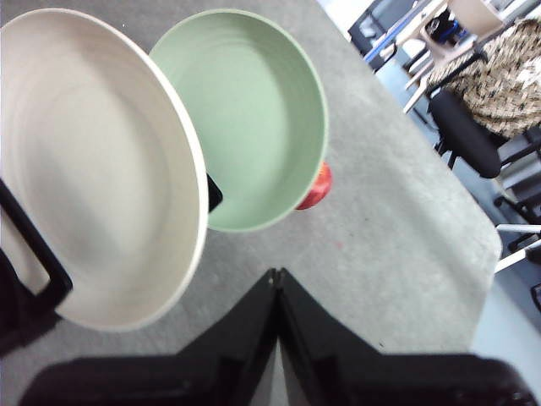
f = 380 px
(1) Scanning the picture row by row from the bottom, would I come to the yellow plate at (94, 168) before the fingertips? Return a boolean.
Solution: False.
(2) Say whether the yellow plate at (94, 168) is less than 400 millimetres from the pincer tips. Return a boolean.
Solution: true
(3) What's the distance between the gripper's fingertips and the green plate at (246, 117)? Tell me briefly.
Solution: Measured at the fingertips, my distance to the green plate at (246, 117) is 260 millimetres.
